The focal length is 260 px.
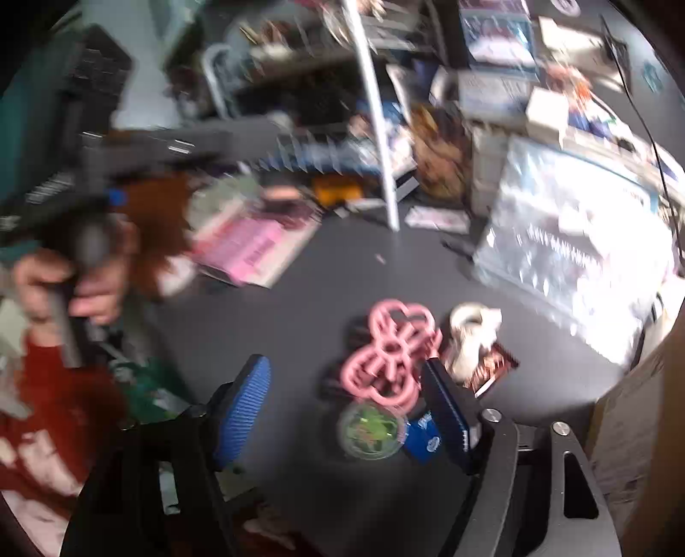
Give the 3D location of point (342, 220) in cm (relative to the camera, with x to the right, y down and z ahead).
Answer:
(0.1, -10.7, 38.9)

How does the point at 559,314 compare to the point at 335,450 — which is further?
the point at 559,314

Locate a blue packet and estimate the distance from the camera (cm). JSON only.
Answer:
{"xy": [422, 437], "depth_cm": 15.8}

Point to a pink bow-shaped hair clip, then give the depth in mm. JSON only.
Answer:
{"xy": [390, 351], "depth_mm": 196}

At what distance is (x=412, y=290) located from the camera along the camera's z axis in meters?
0.266

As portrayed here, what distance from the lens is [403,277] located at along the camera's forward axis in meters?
0.282

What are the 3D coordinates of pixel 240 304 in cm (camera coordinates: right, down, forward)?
(-12.6, 1.6, 31.0)

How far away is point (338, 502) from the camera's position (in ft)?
0.471

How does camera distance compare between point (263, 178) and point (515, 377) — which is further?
point (263, 178)

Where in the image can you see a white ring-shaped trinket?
(473,324)

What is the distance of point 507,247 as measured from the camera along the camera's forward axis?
231 millimetres

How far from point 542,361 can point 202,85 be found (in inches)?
35.88

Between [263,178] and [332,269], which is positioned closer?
[332,269]

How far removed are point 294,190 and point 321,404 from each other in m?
0.366

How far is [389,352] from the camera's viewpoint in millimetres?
195

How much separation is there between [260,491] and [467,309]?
0.775 ft

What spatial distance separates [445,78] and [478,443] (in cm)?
38.4

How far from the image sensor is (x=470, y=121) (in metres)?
0.255

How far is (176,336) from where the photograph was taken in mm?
297

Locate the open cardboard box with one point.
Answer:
(634, 429)

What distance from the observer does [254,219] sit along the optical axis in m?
0.385
